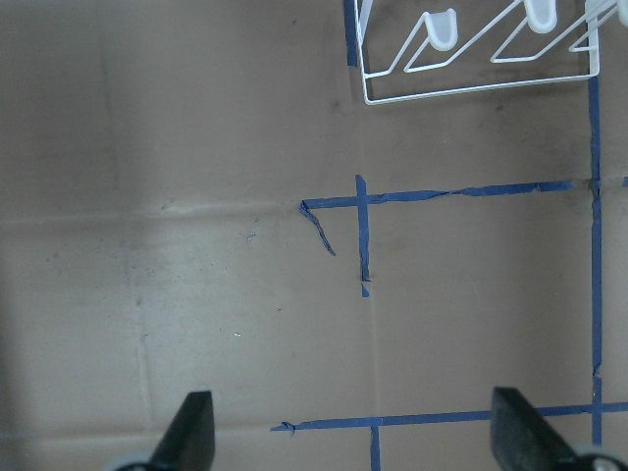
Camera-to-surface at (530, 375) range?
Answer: It's 486 millimetres away.
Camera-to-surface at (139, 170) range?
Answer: It's 475 millimetres away.
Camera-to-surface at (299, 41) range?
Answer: It's 457 millimetres away.
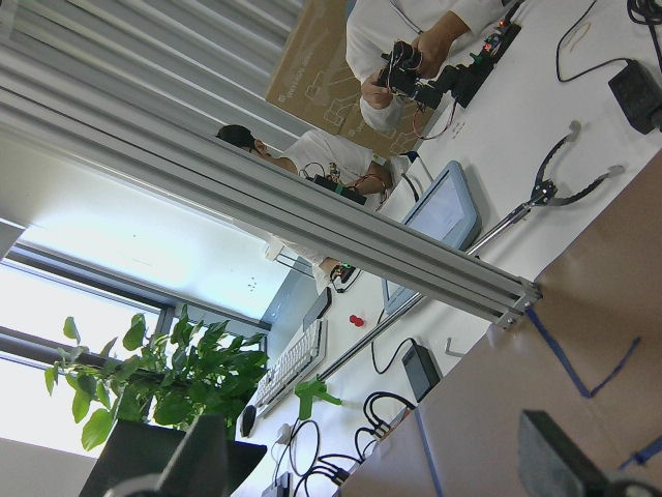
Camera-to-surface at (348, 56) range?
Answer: It's 1499 millimetres away.
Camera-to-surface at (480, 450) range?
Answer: It's 584 millimetres away.
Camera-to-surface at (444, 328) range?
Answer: It's 859 millimetres away.
